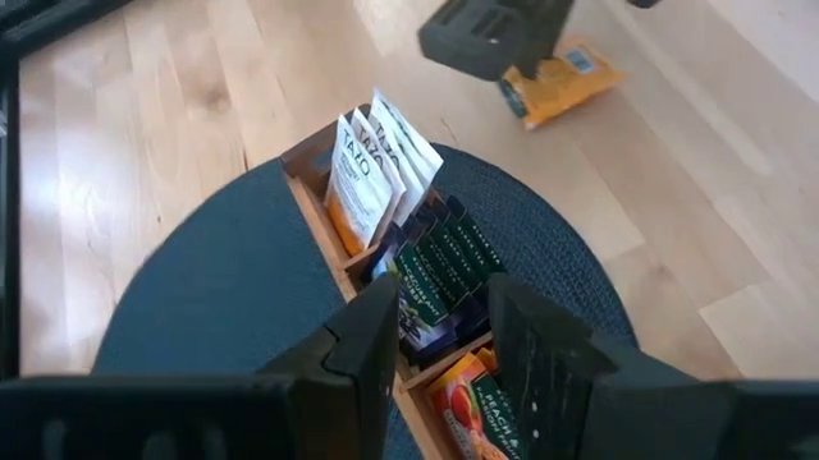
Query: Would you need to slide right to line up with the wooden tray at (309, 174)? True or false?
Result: false
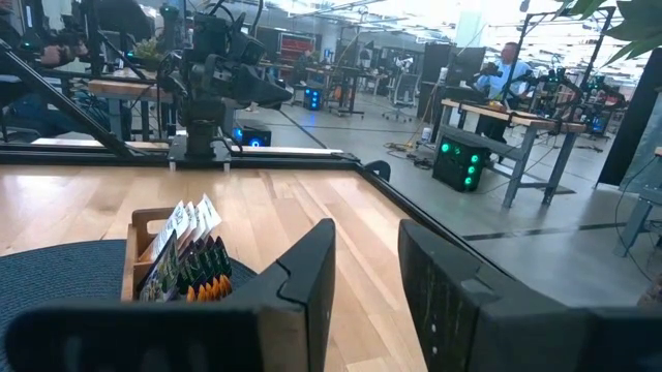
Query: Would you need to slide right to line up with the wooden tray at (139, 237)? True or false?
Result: false
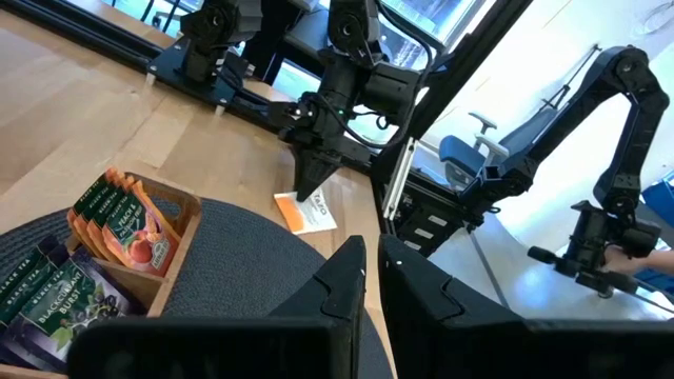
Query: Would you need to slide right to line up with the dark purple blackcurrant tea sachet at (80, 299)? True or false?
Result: false
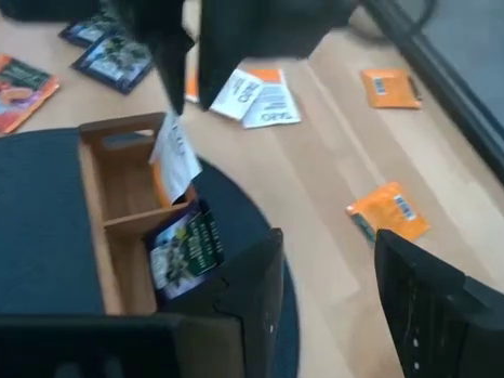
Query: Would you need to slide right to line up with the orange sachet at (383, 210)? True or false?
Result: true
